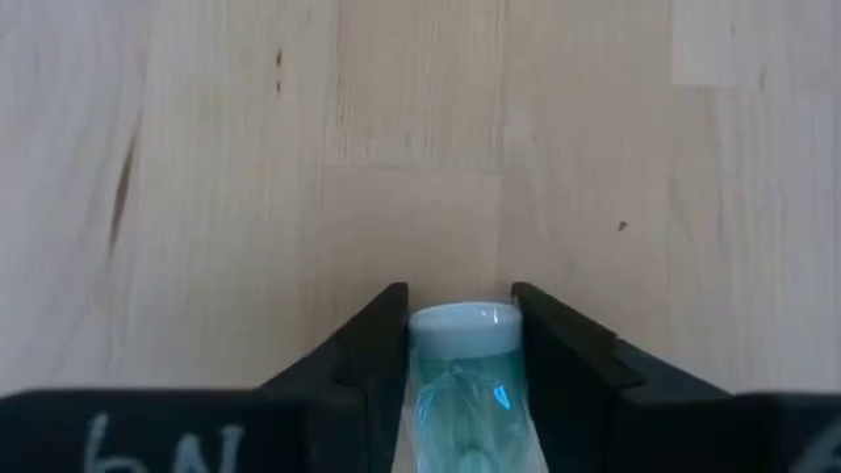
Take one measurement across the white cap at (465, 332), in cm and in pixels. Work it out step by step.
Real size ≈ 1.3 cm
Edges: (464, 302), (467, 357)
Apparent size = √((467 − 464)² + (357 − 302)²) = 55 px
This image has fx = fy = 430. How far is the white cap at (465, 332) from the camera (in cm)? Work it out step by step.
Depth = focal length × real size ÷ apparent size = 430 × 1.3 ÷ 55 = 10.2 cm
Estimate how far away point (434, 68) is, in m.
0.113
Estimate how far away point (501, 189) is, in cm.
11.2
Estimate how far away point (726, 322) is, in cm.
11.3
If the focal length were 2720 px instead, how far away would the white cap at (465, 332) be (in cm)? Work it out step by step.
Depth = focal length × real size ÷ apparent size = 2720 × 1.3 ÷ 55 = 64.3 cm
